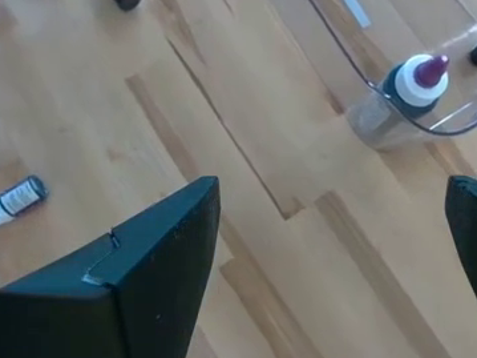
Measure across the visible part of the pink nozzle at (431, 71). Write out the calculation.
Actual size ≈ 2.0 cm
Edges: (419, 84), (445, 58)
Size in the image = √((445 − 419)² + (84 − 58)²) = 37 px
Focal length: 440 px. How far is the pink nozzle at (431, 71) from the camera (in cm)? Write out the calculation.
Depth = focal length × actual size / size in the image = 440 × 2.0 / 37 = 23.8 cm
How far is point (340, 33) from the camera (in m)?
0.36
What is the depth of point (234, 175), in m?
0.32
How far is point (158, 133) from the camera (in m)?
0.32
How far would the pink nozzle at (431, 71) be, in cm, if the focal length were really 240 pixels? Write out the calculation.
Depth = focal length × actual size / size in the image = 240 × 2.0 / 37 = 13.0 cm
